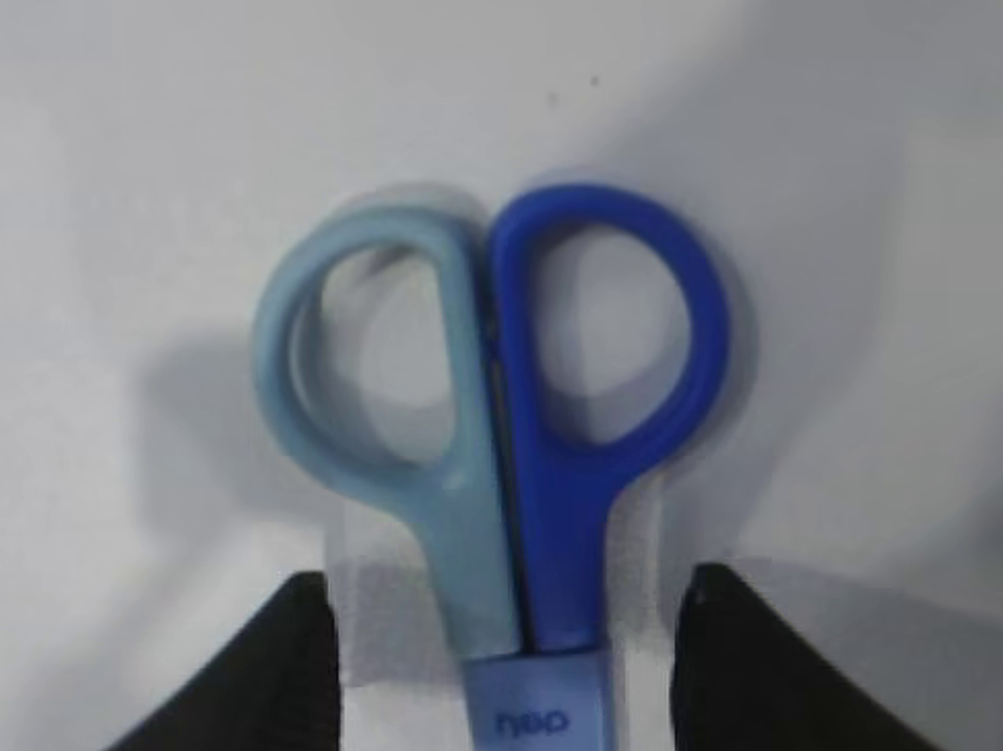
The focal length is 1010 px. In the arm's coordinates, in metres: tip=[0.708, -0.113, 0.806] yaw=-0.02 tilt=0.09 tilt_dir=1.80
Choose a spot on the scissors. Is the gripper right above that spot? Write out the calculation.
Scissors: pixel (539, 549)
Spot straight below the gripper: (502, 595)
Error right in the picture ≈ 0.004 m
Error up in the picture ≈ 0.007 m
Picture right, in the arm's axes = (cos(yaw), sin(yaw)) = (cos(-0.02), sin(-0.02)) = (1.000, -0.020)
Picture up, in the arm's axes = (-sin(yaw), cos(yaw)) = (0.020, 1.000)
Move = error right × picture right + error up × picture up = 0.004 × (1.000, -0.020) + 0.007 × (0.020, 1.000) = (0.004, 0.007) m
Target = tip + move = (0.708, -0.113) + (0.004, 0.007) = (0.712, -0.106) m
Length of the move = √(0.004² + 0.007²) = 0.008 m
Lined up (within 0.02 m)? 0.008 < 0.02, so yes
